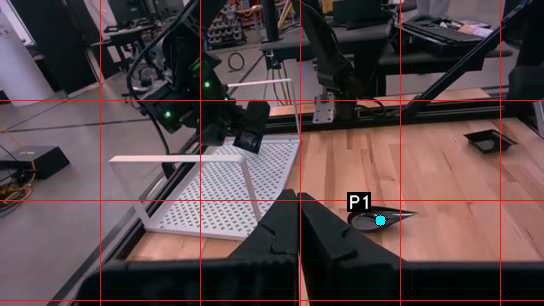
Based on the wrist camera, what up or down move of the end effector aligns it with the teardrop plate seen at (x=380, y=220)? down by 17.3 cm
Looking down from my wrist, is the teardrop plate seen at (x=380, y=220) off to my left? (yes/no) no
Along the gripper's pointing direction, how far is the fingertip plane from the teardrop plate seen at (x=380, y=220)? 25.2 cm
